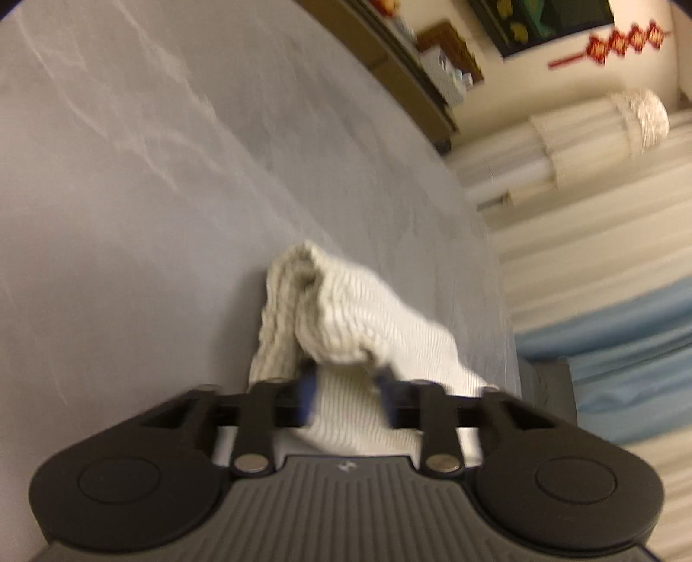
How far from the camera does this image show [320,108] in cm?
24.8

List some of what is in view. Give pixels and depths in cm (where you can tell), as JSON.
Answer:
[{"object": "grey marble table", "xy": [151, 195], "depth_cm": 11.4}, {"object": "white ribbed garment", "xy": [346, 320]}]

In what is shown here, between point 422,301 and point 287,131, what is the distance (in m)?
0.186

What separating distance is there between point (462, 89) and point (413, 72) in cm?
25.1

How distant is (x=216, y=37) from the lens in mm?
165

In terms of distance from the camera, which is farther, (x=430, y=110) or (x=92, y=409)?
(x=430, y=110)

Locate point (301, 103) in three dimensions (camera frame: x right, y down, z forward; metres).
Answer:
(-0.038, -0.155, 0.226)

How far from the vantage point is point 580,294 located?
1.462m

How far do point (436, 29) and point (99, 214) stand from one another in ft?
5.847

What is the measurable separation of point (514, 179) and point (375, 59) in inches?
40.99

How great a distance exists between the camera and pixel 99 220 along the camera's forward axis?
0.093 m

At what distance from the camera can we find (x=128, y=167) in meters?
0.106

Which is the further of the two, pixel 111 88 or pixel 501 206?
pixel 501 206

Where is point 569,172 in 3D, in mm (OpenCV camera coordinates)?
(1248, -703, 1424)

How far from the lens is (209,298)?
12.7cm

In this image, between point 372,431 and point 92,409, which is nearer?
point 92,409

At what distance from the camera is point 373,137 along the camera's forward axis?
1.059 feet

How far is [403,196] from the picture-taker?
336mm
